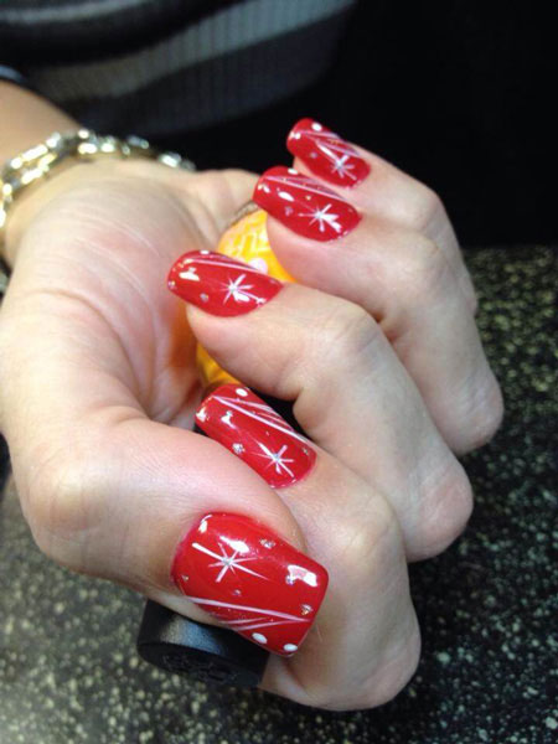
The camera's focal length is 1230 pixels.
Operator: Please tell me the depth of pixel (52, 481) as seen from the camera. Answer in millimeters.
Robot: Close to 151 millimeters.
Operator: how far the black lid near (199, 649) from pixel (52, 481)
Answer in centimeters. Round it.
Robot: It comes to 3 centimeters.
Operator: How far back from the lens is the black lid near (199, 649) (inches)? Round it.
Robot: Roughly 6 inches.
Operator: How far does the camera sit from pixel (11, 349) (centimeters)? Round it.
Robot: About 17 centimeters from the camera.
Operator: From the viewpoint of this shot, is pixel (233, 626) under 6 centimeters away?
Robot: No
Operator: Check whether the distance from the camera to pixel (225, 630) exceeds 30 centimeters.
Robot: No
